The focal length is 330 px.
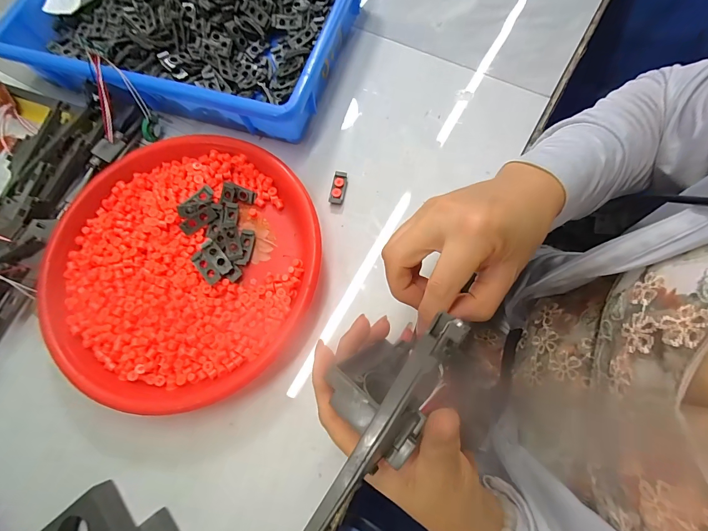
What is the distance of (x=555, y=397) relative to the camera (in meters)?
0.28

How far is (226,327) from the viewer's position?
11.88 inches

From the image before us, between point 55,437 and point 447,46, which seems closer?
point 55,437

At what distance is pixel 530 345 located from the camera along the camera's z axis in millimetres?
310

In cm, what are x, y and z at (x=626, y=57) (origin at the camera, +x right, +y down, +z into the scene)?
(60.9, -46.5, 74.6)

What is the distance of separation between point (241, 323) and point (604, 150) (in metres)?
0.33

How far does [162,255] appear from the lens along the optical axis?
319 millimetres

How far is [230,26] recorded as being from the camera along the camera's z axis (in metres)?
0.39

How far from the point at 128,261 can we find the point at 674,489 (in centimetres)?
42.1

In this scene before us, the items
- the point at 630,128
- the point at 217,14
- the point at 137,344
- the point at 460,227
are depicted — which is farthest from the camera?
the point at 217,14

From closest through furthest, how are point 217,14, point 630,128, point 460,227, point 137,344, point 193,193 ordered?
point 460,227 → point 630,128 → point 137,344 → point 193,193 → point 217,14

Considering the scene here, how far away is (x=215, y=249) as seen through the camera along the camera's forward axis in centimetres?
32.1

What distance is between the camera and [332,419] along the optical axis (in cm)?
18.5

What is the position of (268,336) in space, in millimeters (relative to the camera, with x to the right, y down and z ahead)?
(-76, 64, 297)

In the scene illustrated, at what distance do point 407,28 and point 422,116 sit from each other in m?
0.13

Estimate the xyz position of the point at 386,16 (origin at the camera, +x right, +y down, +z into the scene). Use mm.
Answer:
(40, -306, 410)

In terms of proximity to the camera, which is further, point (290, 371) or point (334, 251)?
point (334, 251)

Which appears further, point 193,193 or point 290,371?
point 193,193

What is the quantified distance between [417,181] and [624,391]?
0.778 feet

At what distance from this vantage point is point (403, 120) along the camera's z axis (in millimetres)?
366

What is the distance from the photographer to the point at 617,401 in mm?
202

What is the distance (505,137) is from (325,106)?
198 mm

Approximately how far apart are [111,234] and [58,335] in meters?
0.10
